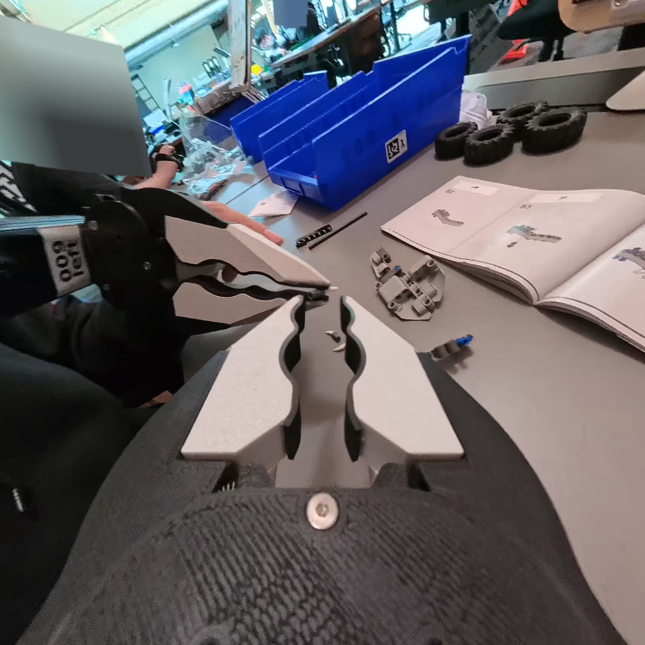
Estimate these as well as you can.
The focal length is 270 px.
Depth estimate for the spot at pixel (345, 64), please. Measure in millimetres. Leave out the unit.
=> 2814
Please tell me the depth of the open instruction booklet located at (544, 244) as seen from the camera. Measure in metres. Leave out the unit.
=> 0.215
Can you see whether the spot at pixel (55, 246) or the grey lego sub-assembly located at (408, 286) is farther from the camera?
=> grey lego sub-assembly located at (408, 286)
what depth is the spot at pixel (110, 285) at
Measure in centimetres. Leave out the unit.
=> 18.2
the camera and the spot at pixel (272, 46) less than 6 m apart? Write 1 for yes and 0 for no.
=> 1
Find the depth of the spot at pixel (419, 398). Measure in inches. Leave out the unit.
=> 3.0
